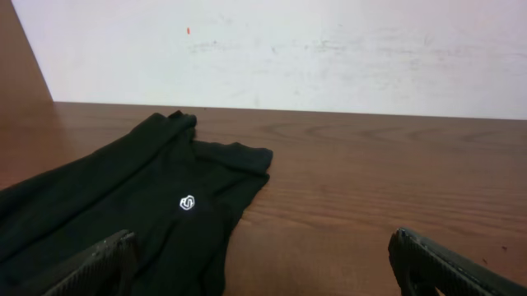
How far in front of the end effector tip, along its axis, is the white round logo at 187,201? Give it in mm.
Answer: 178 millimeters.
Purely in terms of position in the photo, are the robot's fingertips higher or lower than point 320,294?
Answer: Higher.
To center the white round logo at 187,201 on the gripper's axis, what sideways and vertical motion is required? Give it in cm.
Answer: Left: 9.0 centimeters, down: 11.7 centimeters.
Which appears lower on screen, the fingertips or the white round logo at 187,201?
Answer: The fingertips.
